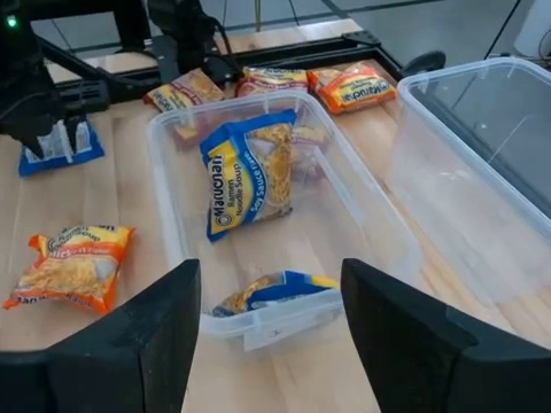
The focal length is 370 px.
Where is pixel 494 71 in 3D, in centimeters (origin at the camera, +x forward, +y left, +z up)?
(49.3, -27.2, 16.9)

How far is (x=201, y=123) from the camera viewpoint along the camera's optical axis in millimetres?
423

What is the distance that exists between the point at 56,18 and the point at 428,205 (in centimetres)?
92.6

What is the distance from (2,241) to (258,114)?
36.7 centimetres

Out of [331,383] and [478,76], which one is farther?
[478,76]

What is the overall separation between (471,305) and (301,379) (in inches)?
8.29

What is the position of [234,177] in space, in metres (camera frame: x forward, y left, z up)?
(0.430, 0.048, 0.034)

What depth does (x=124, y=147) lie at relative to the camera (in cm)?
57.8

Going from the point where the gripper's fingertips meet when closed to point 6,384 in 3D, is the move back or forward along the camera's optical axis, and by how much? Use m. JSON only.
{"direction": "back", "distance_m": 0.076}

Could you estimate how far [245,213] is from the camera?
45.8 cm

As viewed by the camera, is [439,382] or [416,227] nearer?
[439,382]

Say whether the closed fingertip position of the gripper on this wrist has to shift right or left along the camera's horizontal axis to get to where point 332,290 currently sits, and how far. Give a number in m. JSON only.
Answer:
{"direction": "right", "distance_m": 0.043}

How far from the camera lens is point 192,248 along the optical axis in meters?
0.461

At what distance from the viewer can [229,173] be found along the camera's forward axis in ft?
1.405

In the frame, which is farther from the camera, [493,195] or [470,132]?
[470,132]

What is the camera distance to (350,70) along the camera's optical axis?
0.675 metres

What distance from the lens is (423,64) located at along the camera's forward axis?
0.712m

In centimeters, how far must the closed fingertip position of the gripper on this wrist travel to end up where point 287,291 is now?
21.4

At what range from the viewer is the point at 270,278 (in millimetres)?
331

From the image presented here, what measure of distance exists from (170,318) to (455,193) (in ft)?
1.353

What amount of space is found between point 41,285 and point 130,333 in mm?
385

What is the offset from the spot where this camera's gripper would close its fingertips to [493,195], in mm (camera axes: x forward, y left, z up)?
(257, -201, 29)

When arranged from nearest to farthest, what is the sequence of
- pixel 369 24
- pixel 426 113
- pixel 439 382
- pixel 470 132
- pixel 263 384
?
pixel 439 382 < pixel 263 384 < pixel 426 113 < pixel 470 132 < pixel 369 24

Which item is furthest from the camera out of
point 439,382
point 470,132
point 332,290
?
point 470,132

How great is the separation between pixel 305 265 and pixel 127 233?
22.0cm

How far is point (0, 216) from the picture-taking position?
476 millimetres

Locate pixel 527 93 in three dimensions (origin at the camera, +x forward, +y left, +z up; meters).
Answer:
(0.493, -0.311, 0.140)
